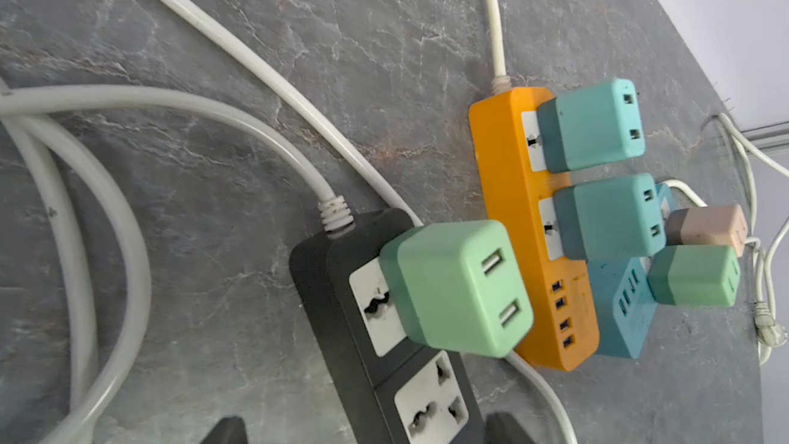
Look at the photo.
Stretching a string straight from the camera to each, which of the green plug @ (x=450, y=267) or the pinkish-beige plug @ (x=703, y=225) needs more string? Answer: The pinkish-beige plug
If this scene were split into depth-ordered layers for compositing, would the layer for the pinkish-beige plug @ (x=703, y=225) sit below the layer for the green plug @ (x=450, y=267)? Answer: Yes
If the arm must approach the green plug @ (x=450, y=267) from the side without crossing over the pinkish-beige plug @ (x=703, y=225) in the image, should it come from the right or left? Answer: Left
If a cloth is pulled across the picture starting from the right edge, which gets covered first: the green plug @ (x=450, y=267) or the pinkish-beige plug @ (x=703, y=225)? Answer: The pinkish-beige plug
